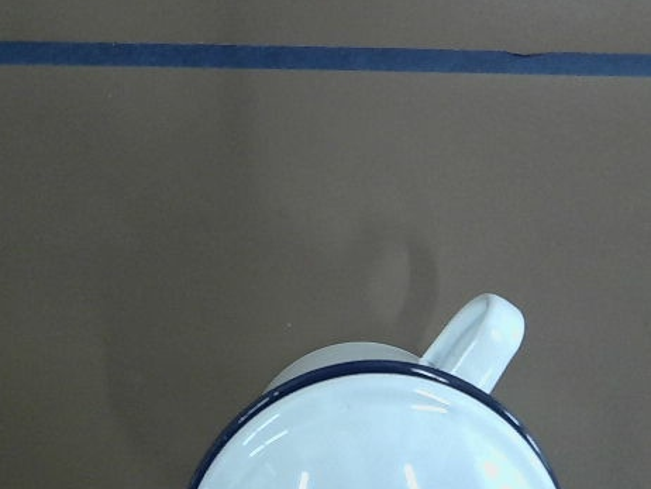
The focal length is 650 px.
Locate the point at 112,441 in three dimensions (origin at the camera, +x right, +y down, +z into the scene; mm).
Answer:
(-91, 84, 280)

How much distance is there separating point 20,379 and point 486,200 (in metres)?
0.213

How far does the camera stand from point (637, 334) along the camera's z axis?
27.8 cm

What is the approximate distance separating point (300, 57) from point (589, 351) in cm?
17.8

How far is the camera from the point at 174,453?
28.0cm

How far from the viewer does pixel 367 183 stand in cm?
28.1

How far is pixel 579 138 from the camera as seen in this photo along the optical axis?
280mm

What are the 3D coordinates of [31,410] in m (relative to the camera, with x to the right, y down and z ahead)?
(-0.125, 0.071, 0.280)

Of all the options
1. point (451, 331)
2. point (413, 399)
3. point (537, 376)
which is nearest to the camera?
point (413, 399)

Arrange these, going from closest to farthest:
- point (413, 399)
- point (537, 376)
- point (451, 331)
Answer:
1. point (413, 399)
2. point (451, 331)
3. point (537, 376)

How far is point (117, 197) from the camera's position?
28.2 centimetres

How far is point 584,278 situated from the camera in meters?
0.279

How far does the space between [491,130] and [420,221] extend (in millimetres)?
50

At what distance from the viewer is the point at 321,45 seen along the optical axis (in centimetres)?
28.2

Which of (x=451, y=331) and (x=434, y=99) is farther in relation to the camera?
(x=434, y=99)

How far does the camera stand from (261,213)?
0.282 metres

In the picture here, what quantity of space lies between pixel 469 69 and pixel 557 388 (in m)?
0.143

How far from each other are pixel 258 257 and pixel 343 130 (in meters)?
0.065

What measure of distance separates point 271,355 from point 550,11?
0.190m

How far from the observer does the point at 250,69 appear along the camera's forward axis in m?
0.283

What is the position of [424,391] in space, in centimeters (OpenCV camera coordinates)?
(2.7, 3.9, 17.4)

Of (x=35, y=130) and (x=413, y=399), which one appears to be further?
(x=35, y=130)

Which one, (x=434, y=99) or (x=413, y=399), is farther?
(x=434, y=99)
